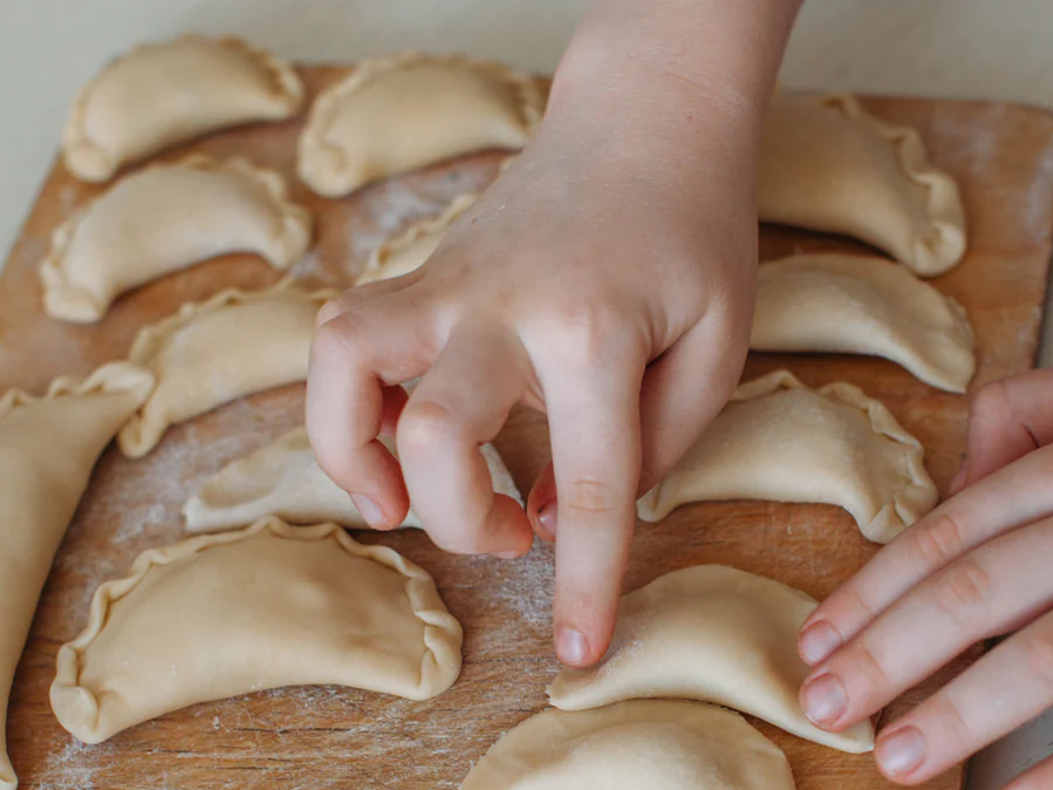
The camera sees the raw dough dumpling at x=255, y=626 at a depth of 441 millimetres.
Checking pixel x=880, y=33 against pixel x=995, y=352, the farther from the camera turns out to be pixel x=880, y=33.
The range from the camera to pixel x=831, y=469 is 451 millimetres.
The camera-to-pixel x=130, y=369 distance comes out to 503 millimetres.
